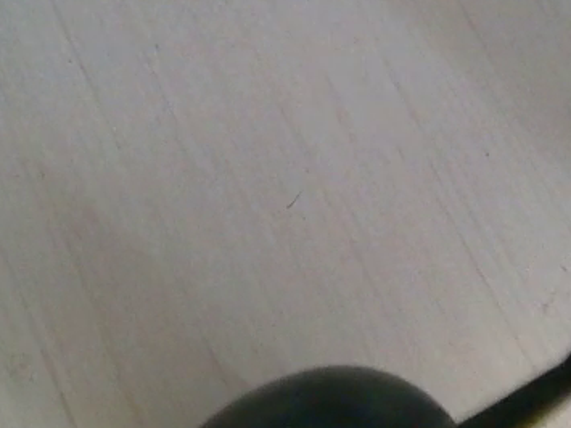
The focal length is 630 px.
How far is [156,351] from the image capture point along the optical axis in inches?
4.24

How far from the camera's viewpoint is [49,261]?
11.0 centimetres

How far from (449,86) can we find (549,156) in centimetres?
2.5

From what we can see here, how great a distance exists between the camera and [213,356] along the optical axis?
0.108 metres

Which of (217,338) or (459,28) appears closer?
(217,338)

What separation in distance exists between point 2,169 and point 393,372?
0.078 m

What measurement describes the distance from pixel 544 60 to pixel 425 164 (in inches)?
1.44

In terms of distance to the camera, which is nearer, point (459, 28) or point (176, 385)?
point (176, 385)

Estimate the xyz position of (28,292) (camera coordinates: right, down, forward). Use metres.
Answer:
(-0.044, 0.013, 0.108)

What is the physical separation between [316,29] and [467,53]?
0.032 metres

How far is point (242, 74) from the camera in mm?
123

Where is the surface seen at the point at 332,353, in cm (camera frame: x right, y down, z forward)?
(0.8, 2.5, 11.1)

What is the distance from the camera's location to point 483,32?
132mm

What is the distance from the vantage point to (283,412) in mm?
67

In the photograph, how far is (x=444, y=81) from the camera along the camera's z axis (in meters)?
0.128

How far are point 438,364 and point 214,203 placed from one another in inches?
1.96

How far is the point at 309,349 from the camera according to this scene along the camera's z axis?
0.110m

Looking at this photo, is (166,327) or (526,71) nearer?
(166,327)

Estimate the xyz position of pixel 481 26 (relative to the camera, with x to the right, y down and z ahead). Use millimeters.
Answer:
(41, -39, 132)

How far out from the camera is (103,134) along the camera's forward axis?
11.7 centimetres
